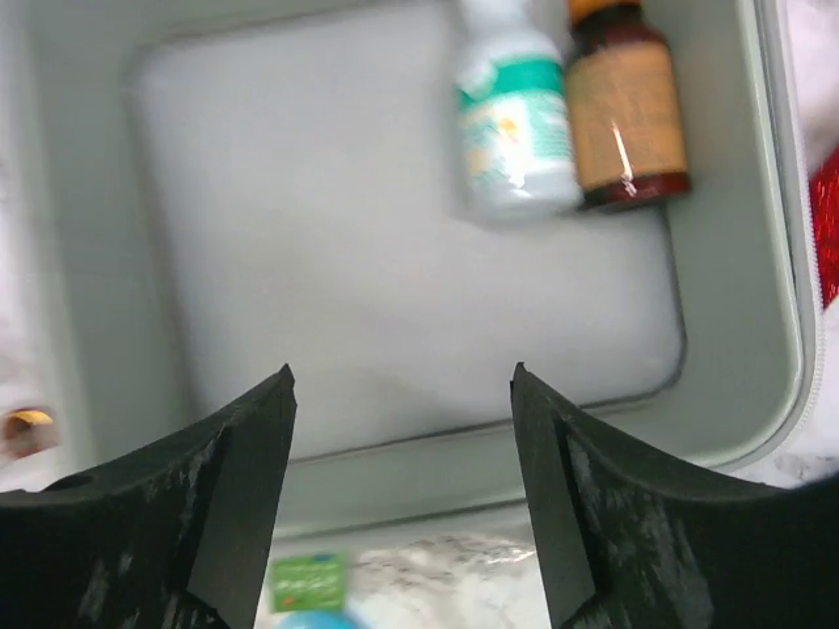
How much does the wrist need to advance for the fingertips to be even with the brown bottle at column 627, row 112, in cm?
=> Approximately 10.2 cm.
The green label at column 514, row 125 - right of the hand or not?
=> Yes.
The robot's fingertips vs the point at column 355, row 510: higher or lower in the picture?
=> In the picture, the robot's fingertips appear higher than the point at column 355, row 510.
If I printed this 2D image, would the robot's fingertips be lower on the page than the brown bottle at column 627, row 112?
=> Yes.
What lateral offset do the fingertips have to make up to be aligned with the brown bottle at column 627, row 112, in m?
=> Approximately 0.084 m to the right.
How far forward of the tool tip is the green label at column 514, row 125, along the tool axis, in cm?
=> 9.8 cm in the pointing direction.
